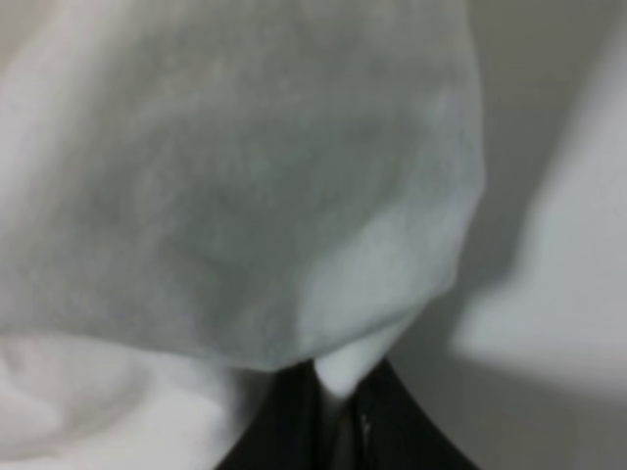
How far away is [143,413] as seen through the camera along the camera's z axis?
0.11m

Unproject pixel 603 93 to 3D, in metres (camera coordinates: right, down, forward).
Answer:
(0.041, -0.020, 0.085)

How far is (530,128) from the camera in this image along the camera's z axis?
0.09 m

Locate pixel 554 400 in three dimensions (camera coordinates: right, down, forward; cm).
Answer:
(4.1, 2.9, 10.4)

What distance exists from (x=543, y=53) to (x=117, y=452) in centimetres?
9.2

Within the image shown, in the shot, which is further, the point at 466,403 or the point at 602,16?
the point at 466,403

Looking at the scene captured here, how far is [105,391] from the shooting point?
0.331ft

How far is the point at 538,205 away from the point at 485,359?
2.9 centimetres

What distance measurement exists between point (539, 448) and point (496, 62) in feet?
0.23

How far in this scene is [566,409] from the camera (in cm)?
10.0

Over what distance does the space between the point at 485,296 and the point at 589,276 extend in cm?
1.6

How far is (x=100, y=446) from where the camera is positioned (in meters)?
0.10

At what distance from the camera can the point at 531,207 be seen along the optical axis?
0.303ft

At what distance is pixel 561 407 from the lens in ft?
0.33

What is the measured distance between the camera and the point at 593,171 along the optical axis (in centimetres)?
8.9

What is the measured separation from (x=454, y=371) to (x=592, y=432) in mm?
23

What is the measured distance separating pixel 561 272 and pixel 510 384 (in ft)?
0.07

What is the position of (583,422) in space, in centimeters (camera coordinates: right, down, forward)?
(4.3, 3.0, 9.6)

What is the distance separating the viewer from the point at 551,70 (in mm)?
85
